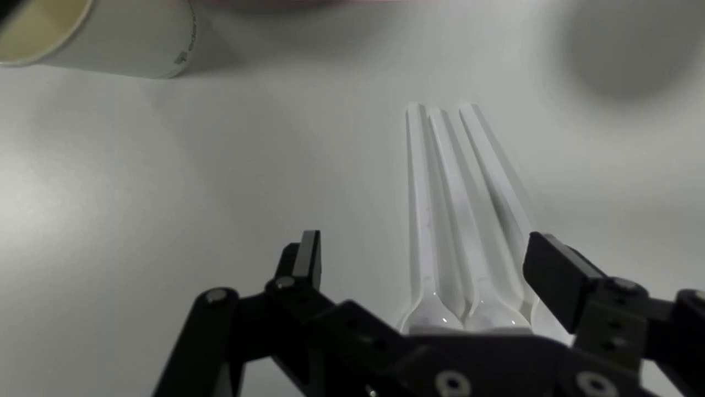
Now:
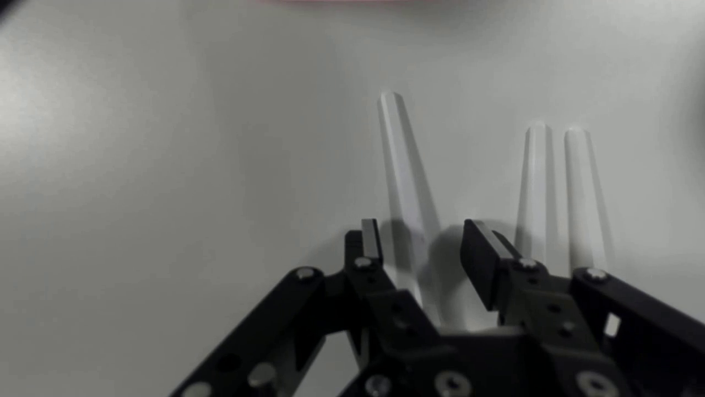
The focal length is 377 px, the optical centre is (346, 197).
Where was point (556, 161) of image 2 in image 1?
[459, 134]
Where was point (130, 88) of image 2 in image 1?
[128, 170]
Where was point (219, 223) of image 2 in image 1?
[221, 253]
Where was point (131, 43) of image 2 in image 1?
[119, 137]
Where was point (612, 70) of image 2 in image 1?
[479, 53]
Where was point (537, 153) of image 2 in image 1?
[442, 131]
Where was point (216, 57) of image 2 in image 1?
[183, 129]
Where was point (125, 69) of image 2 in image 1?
[121, 157]
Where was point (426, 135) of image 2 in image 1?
[355, 142]
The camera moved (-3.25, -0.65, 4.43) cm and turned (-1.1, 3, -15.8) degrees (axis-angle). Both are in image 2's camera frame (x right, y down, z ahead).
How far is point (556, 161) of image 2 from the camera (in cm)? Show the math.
Match in image 1: (459, 134)
Lens distortion: small
With the camera's turn undone = (459, 134) rotated by (1.1, -3, 15.8) degrees = (452, 158)
Shift in x = 452 - 556 = -104 px
Pixels from centre = 452 - 346 = 106 px
Depth = (focal length · move right - pixels from centre · move ahead) / shift = (377 · (-3.25) - 106 · 4.43) / (-104) = (-1225.25 - 469.58) / (-104) = -1694.83 / (-104) = 16.3 cm
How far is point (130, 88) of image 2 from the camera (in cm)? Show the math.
Match in image 1: (128, 170)
Lens distortion: small
With the camera's turn undone = (128, 170) rotated by (1.1, -3, 15.8) degrees = (118, 99)
Shift in x = 118 - 130 = -12 px
Pixels from centre = 118 - 346 = -228 px
Depth = (focal length · move right - pixels from centre · move ahead) / shift = (377 · (-3.25) - (-228) · 4.43) / (-12) = (-1225.25 - (-1010.04)) / (-12) = -215.21 / (-12) = 17.9 cm
